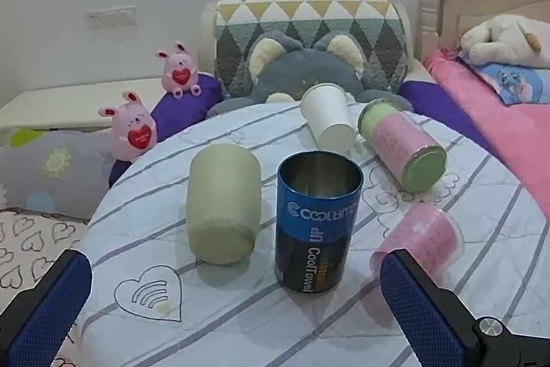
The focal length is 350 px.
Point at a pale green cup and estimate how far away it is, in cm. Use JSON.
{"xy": [223, 211], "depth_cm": 30.1}
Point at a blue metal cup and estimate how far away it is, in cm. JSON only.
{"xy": [318, 224], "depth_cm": 23.9}
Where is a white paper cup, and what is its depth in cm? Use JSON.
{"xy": [327, 116], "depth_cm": 45.1}
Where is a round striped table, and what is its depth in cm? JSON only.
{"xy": [298, 347], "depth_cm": 23.8}
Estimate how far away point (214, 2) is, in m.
1.225
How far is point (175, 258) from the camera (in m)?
0.328
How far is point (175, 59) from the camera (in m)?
1.005
